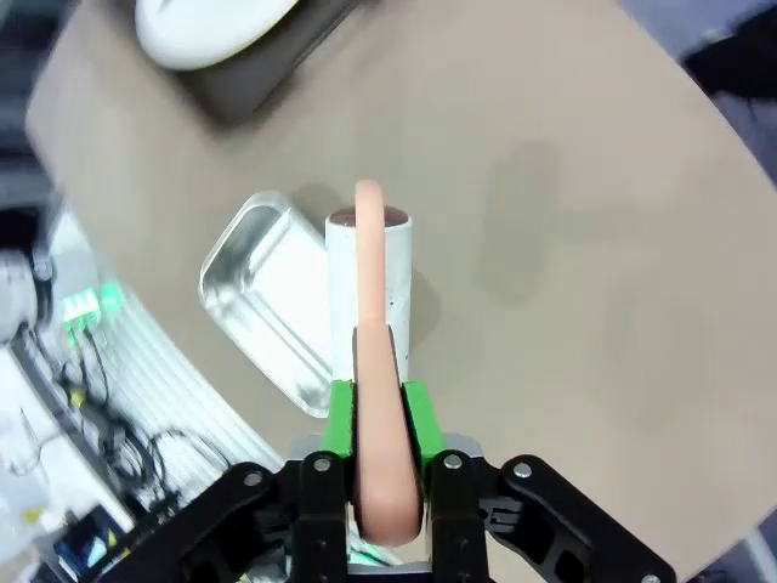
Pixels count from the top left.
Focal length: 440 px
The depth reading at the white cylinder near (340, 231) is 19 centimetres.
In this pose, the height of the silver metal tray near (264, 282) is 5 centimetres.
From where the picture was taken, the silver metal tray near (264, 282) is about 44 centimetres away.
